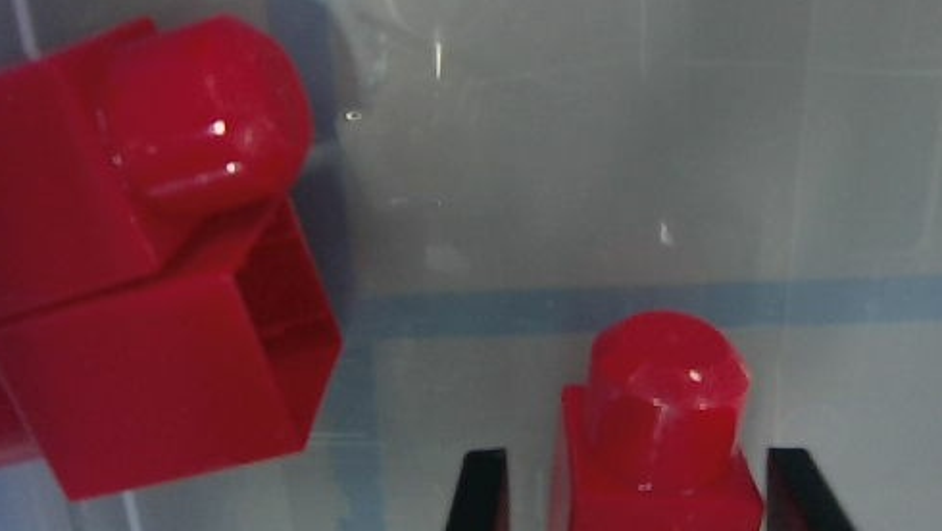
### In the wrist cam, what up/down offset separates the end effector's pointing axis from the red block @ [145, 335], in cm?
up: 4.0 cm

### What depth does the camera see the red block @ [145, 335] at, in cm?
12.4 cm

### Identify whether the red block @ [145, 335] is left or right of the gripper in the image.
left

